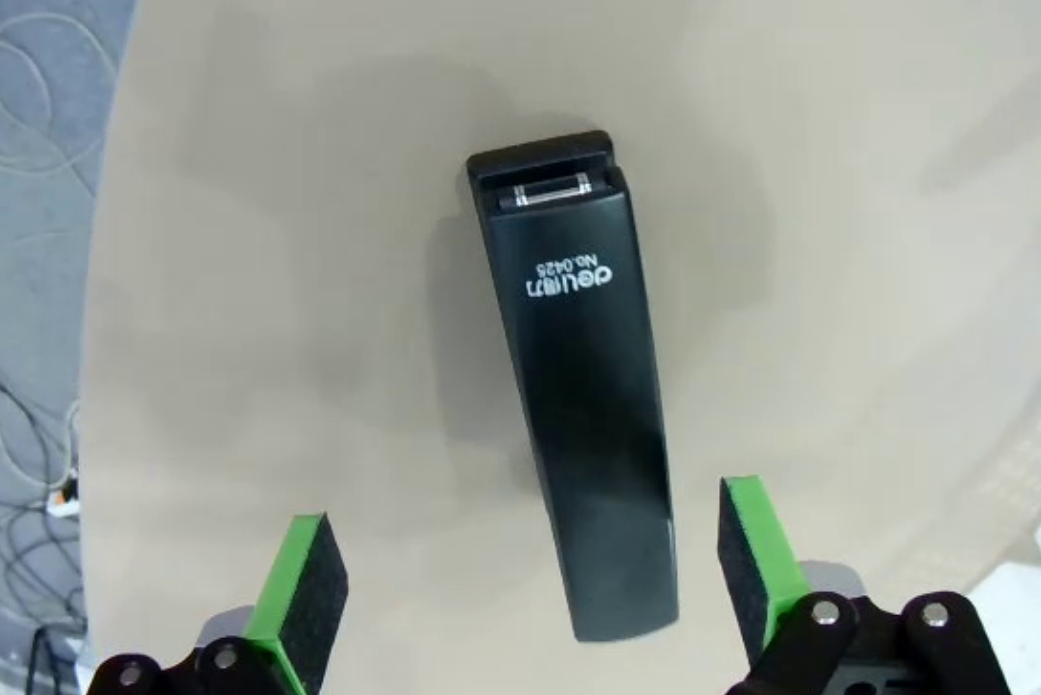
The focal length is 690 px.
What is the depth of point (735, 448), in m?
0.210
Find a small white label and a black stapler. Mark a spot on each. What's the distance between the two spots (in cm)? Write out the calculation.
Small white label: at (575, 274), depth ≈ 12.6 cm
Black stapler: at (553, 203), depth ≈ 12.4 cm
Gap across the image ≈ 1.3 cm
Depth gap = 12.6 - 12.4 = 0.2 cm
Distance = sqrt(gap across the image^2 + depth gap^2) = sqrt(1.3^2 + 0.2^2) = 1.3 cm
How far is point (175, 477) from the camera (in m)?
0.211
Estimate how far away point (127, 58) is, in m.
0.137
